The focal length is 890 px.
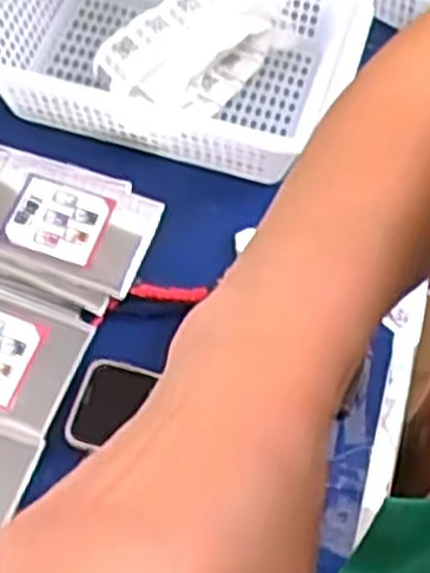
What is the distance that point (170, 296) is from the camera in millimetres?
795

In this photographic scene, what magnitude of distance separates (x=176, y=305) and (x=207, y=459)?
574 mm

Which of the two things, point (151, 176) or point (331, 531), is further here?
point (151, 176)

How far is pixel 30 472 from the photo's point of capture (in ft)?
2.33

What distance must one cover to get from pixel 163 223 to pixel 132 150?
8.7 cm

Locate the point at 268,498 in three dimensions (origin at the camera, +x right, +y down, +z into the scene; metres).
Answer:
(0.013, 0.051, 0.213)

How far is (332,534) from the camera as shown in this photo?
69.4 cm

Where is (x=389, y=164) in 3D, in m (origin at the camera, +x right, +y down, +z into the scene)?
(0.059, -0.041, 0.302)

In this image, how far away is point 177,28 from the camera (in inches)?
34.78

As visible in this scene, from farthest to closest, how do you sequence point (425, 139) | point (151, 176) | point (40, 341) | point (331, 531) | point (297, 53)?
point (297, 53) > point (151, 176) > point (40, 341) > point (331, 531) > point (425, 139)

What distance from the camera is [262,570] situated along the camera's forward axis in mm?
202

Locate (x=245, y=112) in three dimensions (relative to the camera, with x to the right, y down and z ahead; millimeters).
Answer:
(32, -179, 922)

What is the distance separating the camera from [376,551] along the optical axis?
1.500ft

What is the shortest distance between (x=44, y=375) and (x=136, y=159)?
24.6cm

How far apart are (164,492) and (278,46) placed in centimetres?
81.4

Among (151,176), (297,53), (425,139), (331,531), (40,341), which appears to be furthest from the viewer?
(297,53)

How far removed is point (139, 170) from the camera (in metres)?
0.87

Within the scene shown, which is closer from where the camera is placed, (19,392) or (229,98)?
(19,392)

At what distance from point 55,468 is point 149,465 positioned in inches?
20.50

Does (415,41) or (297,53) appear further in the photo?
(297,53)

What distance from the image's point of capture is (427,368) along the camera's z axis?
1.11 m

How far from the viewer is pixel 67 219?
2.678 ft

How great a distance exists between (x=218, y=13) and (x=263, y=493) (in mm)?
775
